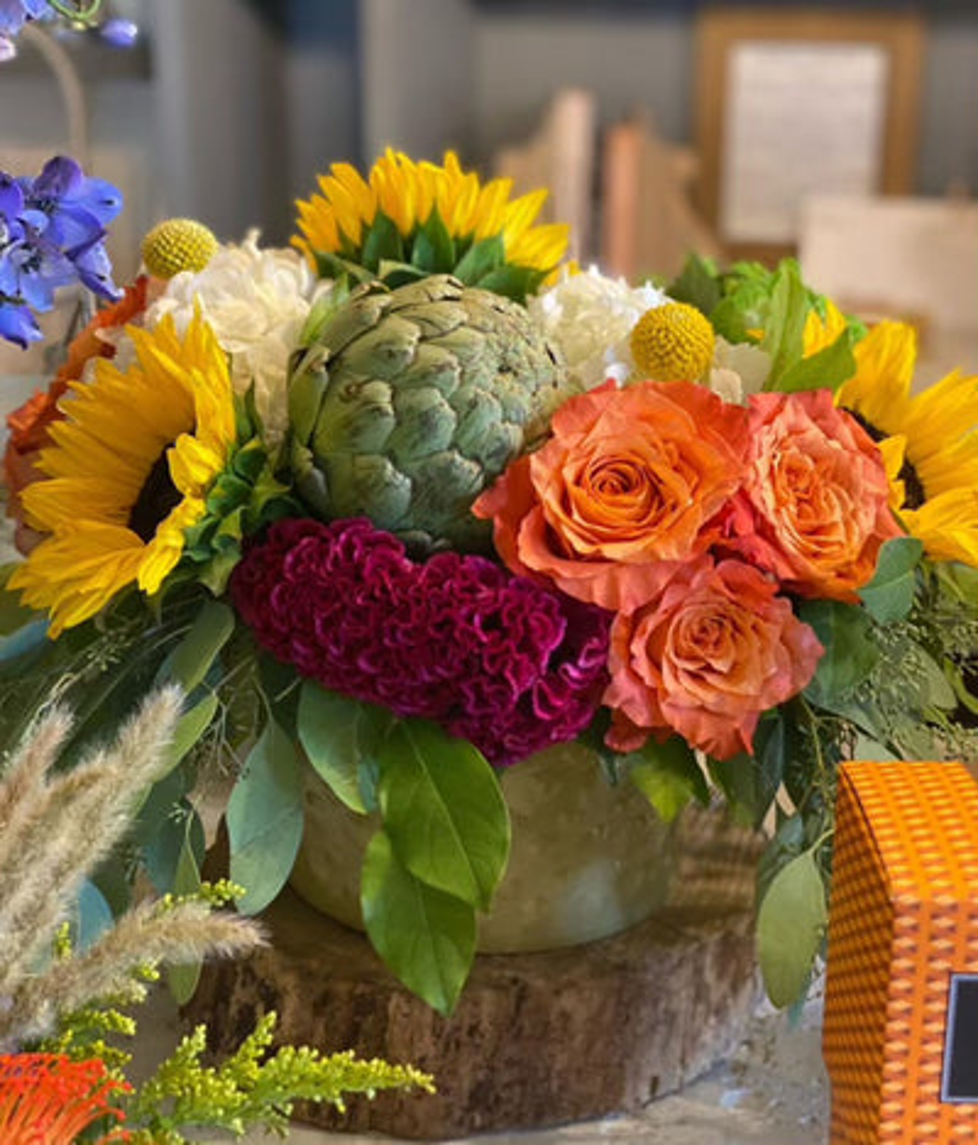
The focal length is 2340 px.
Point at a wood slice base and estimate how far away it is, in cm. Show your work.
Pixel: (502, 1021)
Opposite edges: (194, 1016), (751, 1011)
Size in pixels = sqrt((751 - 194)**2 + (1016 - 1011)**2) = 557 px
True size ~ 21.1 cm
Distance from the camera = focal length * true size / size in pixels = 2340 * 21.1 / 557 = 88.6 cm
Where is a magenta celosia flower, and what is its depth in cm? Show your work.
Pixel: (429, 632)
Opposite edges: (238, 568), (600, 696)
Size in pixels = sqrt((600 - 238)**2 + (696 - 568)**2) = 384 px
True size ~ 13.3 cm
Distance from the camera = focal length * true size / size in pixels = 2340 * 13.3 / 384 = 81.0 cm
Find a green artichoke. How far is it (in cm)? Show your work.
Pixel: (419, 407)
Opposite edges: (311, 507), (524, 311)
Size in pixels = sqrt((524 - 311)**2 + (507 - 311)**2) = 289 px
True size ~ 10.2 cm
Distance from the camera = focal length * true size / size in pixels = 2340 * 10.2 / 289 = 82.6 cm
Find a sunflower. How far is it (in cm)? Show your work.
Pixel: (128, 473)
Opposite edges: (52, 634), (206, 324)
Size in pixels = sqrt((206 - 52)**2 + (634 - 324)**2) = 346 px
True size ~ 12.5 cm
Distance from the camera = focal length * true size / size in pixels = 2340 * 12.5 / 346 = 84.5 cm
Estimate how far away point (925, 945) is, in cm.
71.6
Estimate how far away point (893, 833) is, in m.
0.745
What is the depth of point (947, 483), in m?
0.884
